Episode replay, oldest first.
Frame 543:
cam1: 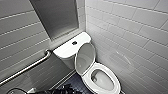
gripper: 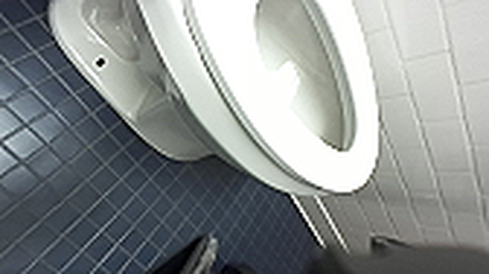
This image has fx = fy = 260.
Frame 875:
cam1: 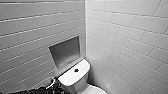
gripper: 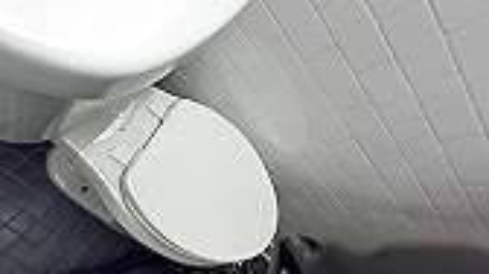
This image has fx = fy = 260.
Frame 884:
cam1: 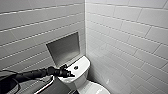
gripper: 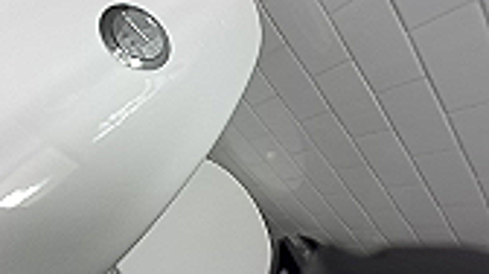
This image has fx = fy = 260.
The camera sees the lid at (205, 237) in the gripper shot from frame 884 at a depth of 65.7 centimetres.
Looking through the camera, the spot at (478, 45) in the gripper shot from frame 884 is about 32.8 centimetres away.
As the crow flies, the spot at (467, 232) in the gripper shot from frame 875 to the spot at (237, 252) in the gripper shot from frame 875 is 58.7 centimetres.
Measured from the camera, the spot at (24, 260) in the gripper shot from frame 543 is 49.0 centimetres away.
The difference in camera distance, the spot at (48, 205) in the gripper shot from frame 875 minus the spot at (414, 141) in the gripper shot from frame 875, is 24.0 centimetres.
